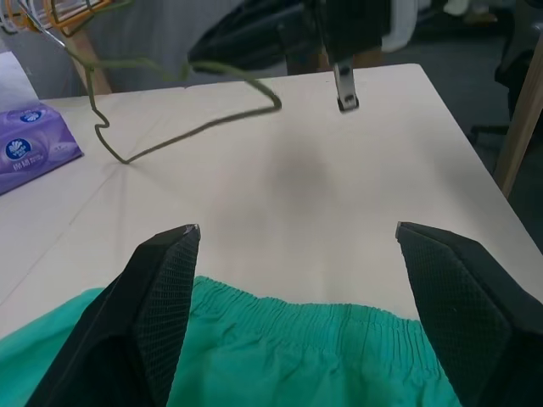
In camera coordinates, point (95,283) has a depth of 23.8 cm.
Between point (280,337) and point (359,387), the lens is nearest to point (359,387).
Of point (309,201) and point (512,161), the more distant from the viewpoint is point (512,161).
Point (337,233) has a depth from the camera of 23.7 cm.
